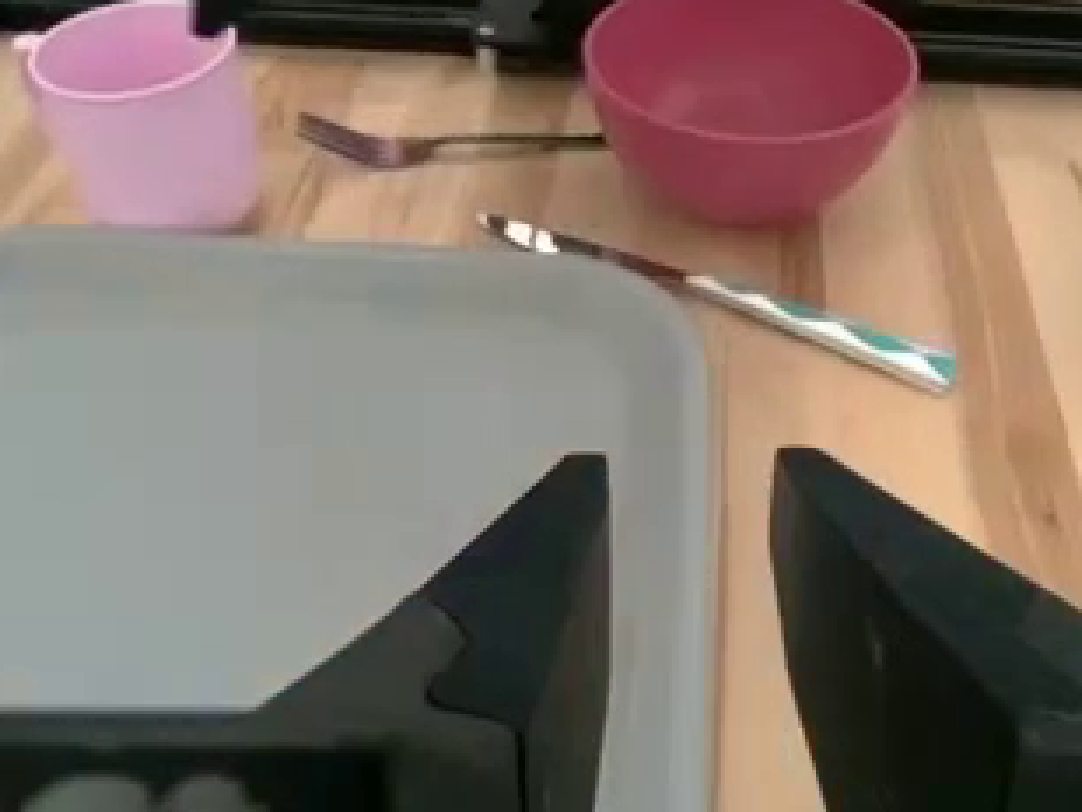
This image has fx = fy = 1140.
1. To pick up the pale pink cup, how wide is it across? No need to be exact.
9 centimetres.
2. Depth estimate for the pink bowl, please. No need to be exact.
59 centimetres.
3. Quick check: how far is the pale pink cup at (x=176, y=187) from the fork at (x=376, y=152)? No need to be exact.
11 centimetres.
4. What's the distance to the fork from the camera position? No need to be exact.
59 centimetres.
